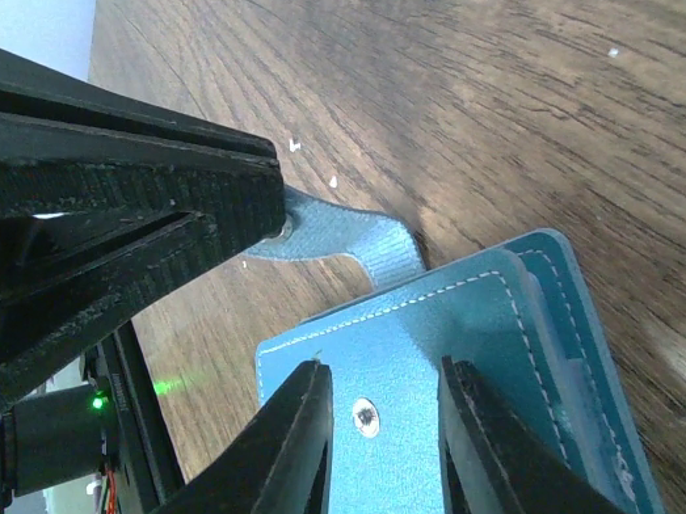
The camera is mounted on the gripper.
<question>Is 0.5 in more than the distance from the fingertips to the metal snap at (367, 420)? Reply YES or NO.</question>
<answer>NO</answer>
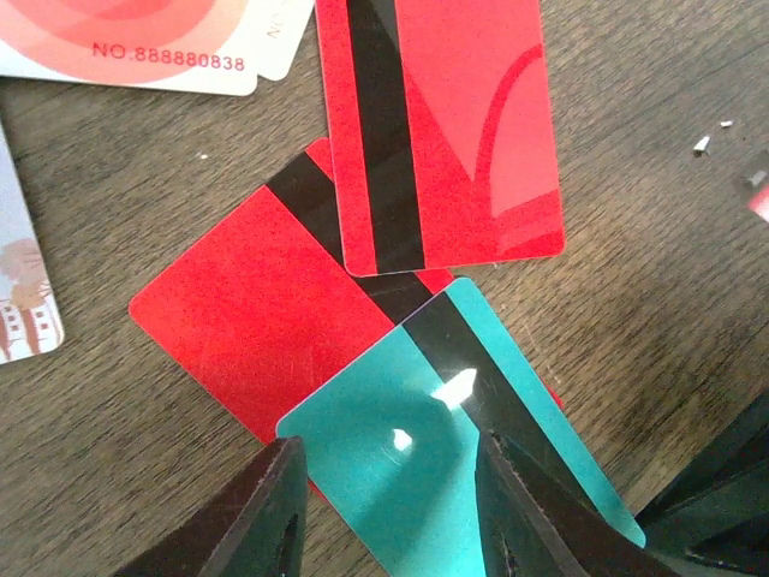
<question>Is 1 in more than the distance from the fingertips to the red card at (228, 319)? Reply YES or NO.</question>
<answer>NO</answer>
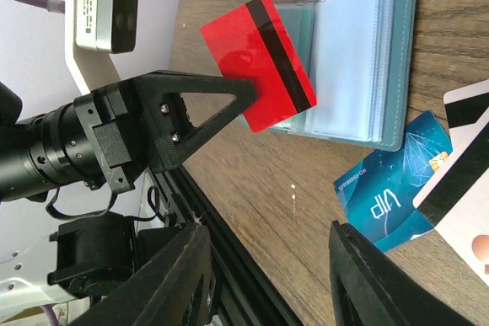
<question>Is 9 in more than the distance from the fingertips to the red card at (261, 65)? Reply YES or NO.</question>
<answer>YES</answer>
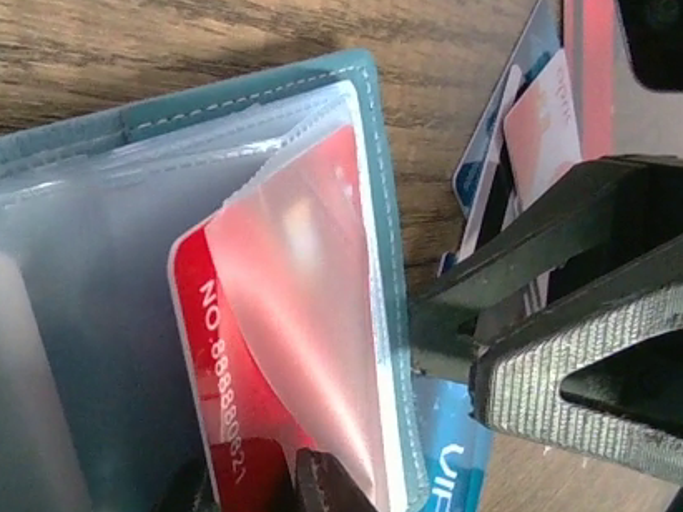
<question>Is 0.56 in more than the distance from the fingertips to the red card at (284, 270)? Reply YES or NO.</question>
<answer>NO</answer>
